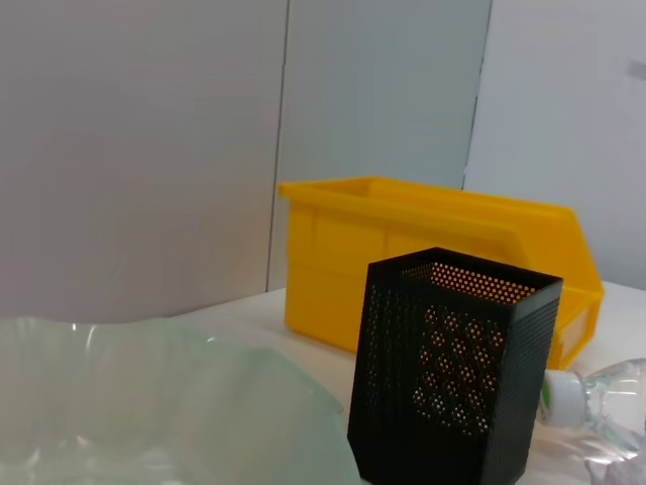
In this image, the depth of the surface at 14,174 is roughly 37.7 cm.
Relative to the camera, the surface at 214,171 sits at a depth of 50.1 cm.
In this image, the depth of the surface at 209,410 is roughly 31.8 cm.
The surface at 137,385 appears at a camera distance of 33.2 cm.
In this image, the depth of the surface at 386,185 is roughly 56.9 cm.
